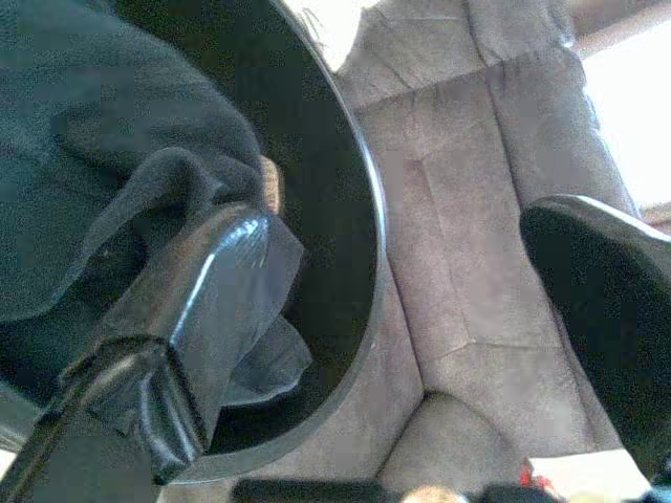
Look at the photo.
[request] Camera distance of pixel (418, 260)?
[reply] The depth is 93.2 cm.
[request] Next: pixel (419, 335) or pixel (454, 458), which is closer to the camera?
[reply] pixel (454, 458)
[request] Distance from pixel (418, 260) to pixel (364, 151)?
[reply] 60.2 cm
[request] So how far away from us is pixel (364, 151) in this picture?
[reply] Maybe 36.3 cm.
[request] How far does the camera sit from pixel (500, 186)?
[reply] Roughly 90.6 cm.
